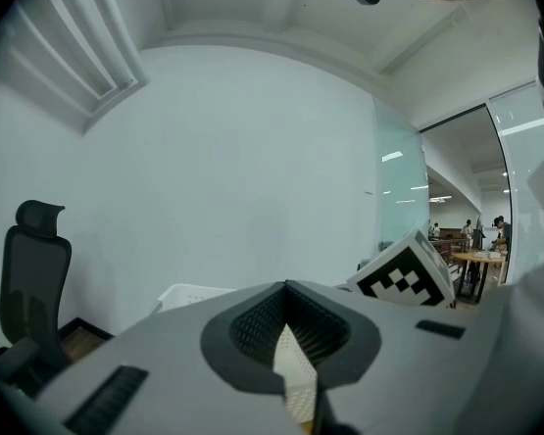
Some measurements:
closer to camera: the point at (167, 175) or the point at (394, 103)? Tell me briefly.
The nearer one is the point at (167, 175).

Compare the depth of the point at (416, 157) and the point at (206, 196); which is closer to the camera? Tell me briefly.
That's the point at (206, 196).

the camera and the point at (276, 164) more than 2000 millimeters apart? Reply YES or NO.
NO

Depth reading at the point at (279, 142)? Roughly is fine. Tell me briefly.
Roughly 878 millimeters.

